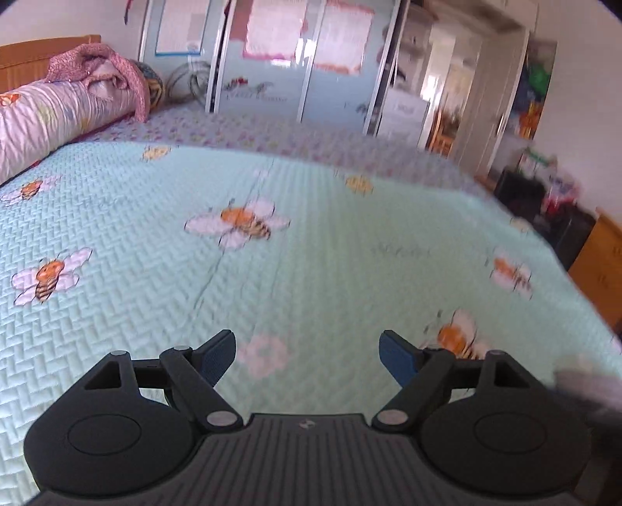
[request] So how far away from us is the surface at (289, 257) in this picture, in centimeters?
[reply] It's roughly 43.8 cm from the lens.
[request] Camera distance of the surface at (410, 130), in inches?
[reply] 84.8 in from the camera.
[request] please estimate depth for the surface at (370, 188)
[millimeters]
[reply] Somewhere near 752 mm.
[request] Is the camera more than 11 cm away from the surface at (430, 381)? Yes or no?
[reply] No
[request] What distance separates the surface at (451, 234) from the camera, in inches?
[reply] It's roughly 24.6 in from the lens.
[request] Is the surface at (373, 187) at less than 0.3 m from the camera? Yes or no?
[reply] No
